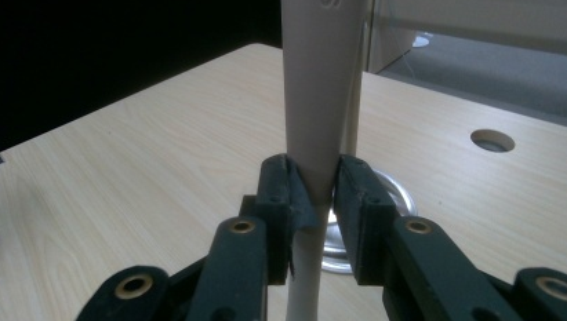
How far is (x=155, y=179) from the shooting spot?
0.372 meters

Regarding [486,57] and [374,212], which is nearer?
[374,212]

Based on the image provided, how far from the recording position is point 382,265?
0.259 ft

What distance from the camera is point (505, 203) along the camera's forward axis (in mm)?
307

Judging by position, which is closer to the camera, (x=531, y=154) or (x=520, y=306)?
(x=520, y=306)

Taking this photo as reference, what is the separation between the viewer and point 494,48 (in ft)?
6.620

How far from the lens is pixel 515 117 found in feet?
1.351

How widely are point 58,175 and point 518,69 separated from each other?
2.286m

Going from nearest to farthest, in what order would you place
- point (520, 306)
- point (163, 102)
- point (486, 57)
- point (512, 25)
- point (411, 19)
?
1. point (520, 306)
2. point (163, 102)
3. point (512, 25)
4. point (411, 19)
5. point (486, 57)

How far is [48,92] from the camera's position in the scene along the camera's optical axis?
0.753 meters

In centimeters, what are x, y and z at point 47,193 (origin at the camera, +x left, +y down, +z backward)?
(29.3, 4.1, -37.0)

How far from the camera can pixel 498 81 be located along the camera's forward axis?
1.709 metres

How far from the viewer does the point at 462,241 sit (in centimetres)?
27.9

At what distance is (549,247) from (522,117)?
8.58 inches

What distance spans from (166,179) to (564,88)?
211.1 centimetres

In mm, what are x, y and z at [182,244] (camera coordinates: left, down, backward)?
(101, 84, -301)

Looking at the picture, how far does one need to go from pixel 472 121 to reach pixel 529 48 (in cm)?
126.2

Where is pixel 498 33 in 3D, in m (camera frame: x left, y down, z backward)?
(-0.957, -0.565, -1.318)

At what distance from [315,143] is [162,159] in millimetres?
355

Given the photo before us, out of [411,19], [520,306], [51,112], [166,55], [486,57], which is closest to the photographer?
[520,306]

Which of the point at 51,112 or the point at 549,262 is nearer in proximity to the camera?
the point at 549,262

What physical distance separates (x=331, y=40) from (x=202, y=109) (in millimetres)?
444

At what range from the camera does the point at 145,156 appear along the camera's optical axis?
0.406 metres
